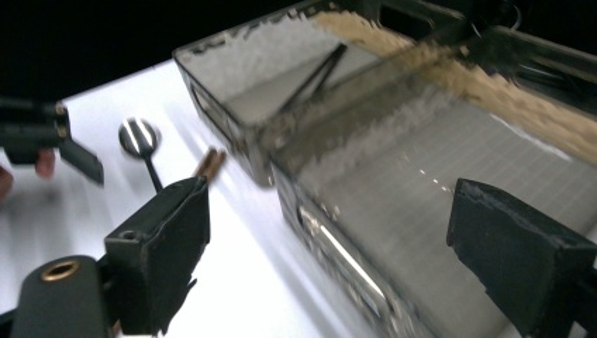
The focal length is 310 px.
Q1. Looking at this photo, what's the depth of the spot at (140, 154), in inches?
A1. around 12.4 in

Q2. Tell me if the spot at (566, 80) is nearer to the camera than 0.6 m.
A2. yep

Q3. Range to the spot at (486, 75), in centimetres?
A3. around 31.1 cm

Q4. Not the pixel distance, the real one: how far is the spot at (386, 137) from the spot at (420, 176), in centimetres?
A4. around 4.8 cm

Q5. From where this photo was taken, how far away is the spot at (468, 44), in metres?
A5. around 0.275 m

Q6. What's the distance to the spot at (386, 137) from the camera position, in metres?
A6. around 0.288 m

